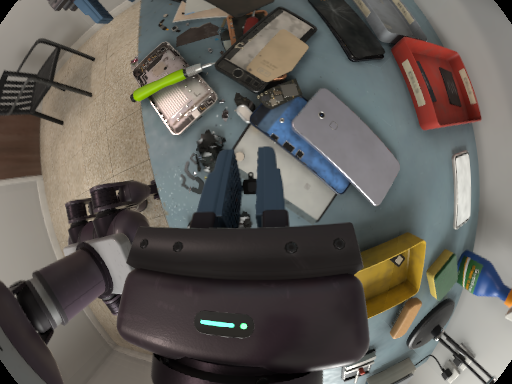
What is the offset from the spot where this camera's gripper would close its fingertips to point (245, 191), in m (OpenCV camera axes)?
(-0.004, 0.016, 0.013)

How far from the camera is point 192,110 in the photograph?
0.201 m

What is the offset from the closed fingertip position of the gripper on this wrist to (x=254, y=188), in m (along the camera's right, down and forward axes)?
(0.003, 0.014, 0.012)

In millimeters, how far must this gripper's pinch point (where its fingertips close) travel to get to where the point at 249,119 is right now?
86

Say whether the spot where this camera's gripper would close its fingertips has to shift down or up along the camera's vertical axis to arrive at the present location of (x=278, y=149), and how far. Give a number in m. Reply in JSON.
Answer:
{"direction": "up", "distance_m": 0.031}

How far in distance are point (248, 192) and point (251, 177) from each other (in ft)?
0.039

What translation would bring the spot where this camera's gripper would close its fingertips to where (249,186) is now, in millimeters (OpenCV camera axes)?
(-1, 12, 12)

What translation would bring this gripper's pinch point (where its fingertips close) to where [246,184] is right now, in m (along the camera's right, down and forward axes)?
(-0.003, 0.011, 0.013)

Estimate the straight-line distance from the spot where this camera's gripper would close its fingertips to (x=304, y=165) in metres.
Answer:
0.086

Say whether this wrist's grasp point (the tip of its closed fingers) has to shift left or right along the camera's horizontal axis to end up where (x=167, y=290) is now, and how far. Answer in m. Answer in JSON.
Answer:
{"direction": "left", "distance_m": 0.027}

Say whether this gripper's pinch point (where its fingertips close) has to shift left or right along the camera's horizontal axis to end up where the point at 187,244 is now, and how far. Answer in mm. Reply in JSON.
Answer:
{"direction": "left", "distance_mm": 22}

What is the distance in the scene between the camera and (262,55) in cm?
17.8

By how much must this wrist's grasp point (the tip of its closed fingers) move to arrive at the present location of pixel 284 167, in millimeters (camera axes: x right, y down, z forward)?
(36, -11, 74)

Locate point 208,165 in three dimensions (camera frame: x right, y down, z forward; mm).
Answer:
(-53, -30, 200)

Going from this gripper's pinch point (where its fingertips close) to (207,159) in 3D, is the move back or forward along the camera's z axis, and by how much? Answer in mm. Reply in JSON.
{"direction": "forward", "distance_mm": 68}

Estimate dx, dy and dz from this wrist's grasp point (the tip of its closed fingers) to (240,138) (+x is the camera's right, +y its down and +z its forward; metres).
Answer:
(-0.013, -0.045, 0.074)

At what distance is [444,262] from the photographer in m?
0.186

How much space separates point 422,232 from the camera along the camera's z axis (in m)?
0.205
